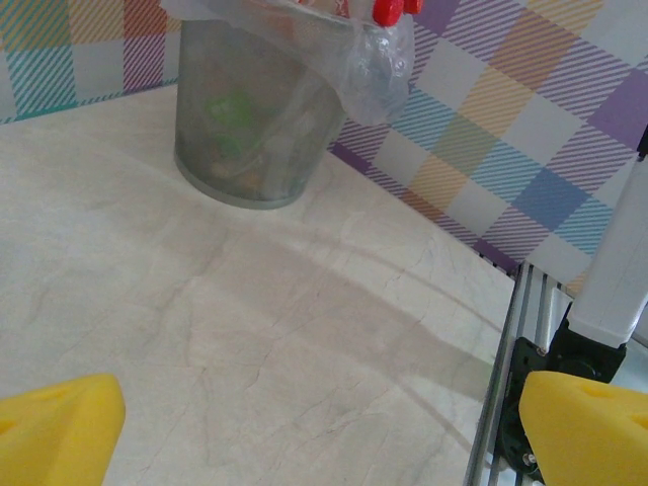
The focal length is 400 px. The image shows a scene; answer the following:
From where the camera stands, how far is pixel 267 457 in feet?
1.176

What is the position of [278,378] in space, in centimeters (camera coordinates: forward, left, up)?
(41.5, 4.1, -14.0)

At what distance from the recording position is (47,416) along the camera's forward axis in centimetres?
6.8

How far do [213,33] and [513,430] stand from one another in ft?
1.818

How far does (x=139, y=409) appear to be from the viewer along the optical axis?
0.347 meters

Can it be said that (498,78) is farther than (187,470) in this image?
Yes

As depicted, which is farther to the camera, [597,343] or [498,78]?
[498,78]

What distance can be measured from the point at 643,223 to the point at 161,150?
0.590 meters

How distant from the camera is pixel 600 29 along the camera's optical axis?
1.803ft

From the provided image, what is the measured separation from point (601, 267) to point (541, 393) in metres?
0.375

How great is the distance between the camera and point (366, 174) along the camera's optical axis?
0.836 meters

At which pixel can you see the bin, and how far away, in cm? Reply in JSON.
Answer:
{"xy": [253, 132], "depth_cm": 48.4}

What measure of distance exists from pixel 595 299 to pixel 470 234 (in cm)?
39.6

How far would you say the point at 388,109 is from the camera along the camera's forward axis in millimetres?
492

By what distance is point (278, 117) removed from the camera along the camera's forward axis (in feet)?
1.549

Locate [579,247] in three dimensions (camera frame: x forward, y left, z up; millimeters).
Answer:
(698, -463, -6)

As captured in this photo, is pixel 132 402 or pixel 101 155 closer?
pixel 132 402

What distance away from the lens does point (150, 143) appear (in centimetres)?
59.5
